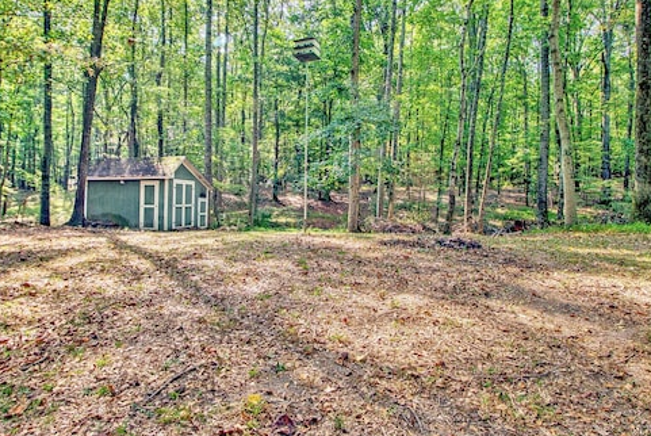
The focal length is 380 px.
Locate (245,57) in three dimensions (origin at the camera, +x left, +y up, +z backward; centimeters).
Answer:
(370, 736, -1651)

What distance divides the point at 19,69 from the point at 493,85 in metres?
17.0

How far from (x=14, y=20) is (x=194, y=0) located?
12866 mm

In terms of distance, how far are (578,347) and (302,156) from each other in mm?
15746

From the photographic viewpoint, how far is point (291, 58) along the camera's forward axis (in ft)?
55.0

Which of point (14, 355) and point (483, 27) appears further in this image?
point (483, 27)

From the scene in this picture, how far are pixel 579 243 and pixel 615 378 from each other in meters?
5.68

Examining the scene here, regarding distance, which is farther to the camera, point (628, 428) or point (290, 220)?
point (290, 220)

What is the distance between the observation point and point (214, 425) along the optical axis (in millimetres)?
2390

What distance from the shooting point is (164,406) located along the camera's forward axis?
8.31ft

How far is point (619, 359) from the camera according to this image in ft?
10.9

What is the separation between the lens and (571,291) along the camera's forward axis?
4.93 meters

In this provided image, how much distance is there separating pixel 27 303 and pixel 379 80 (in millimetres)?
15713

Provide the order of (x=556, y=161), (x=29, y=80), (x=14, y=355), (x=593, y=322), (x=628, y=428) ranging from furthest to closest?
(x=556, y=161) > (x=29, y=80) > (x=593, y=322) > (x=14, y=355) > (x=628, y=428)

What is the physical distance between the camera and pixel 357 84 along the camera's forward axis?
932cm

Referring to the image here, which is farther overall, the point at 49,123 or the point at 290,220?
the point at 290,220

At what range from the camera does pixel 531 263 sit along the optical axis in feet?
20.5

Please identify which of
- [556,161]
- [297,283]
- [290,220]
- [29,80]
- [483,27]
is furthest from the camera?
[556,161]

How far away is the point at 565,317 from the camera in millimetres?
4148

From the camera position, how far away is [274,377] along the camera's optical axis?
2.89m

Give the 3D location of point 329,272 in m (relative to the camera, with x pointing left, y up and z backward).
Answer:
(-0.03, -0.78, -5.53)

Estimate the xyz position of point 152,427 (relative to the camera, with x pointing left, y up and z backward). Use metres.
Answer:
(1.10, -1.31, -2.35)

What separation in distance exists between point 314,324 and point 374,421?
1.37 meters
